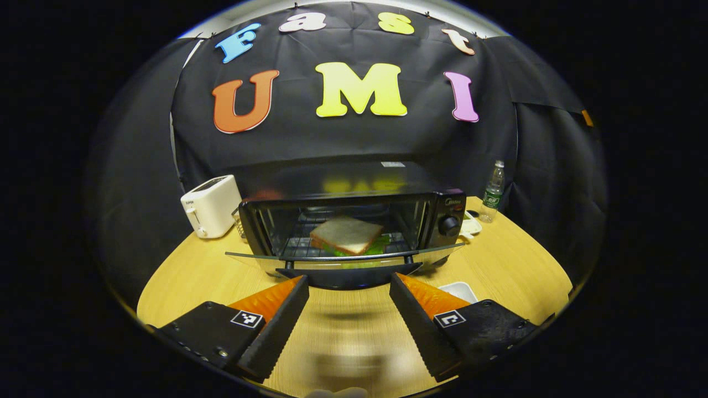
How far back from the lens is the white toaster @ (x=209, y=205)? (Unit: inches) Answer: 14.6
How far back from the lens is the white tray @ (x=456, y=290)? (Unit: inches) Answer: 9.0
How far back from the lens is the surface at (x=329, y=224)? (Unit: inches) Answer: 13.5
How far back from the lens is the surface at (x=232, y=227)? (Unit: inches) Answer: 18.7
